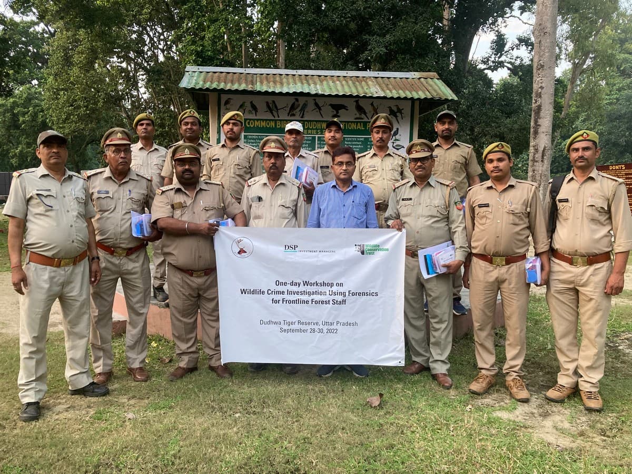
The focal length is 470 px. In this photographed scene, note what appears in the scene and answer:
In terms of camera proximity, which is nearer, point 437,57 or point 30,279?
point 30,279

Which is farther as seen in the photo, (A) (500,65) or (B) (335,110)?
(A) (500,65)

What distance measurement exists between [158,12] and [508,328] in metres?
19.5

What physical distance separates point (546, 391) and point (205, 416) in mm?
2777

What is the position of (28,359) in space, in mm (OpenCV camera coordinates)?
(-2136, 910, 3494)

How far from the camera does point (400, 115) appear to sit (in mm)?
8062

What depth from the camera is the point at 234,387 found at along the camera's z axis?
3891mm

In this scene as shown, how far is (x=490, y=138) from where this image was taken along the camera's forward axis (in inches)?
635

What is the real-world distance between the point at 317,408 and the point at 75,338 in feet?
6.54

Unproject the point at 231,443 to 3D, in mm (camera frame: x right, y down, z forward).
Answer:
(-545, 1329, 3029)

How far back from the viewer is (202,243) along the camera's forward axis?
3.97 meters

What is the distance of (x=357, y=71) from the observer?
850 centimetres

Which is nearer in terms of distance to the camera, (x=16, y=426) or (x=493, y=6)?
(x=16, y=426)

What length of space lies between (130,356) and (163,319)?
1.13 meters

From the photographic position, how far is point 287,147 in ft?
17.5

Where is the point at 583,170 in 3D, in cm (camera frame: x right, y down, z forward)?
(209, -52, 367)

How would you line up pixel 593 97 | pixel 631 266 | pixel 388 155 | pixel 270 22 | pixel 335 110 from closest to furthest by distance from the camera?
1. pixel 388 155
2. pixel 335 110
3. pixel 631 266
4. pixel 270 22
5. pixel 593 97

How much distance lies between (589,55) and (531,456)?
83.0ft

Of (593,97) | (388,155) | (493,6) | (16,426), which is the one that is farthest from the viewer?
(593,97)

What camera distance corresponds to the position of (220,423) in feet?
10.8

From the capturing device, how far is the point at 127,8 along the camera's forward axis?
18484 millimetres

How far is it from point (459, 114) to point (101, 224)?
14833 millimetres

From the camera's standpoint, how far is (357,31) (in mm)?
15430
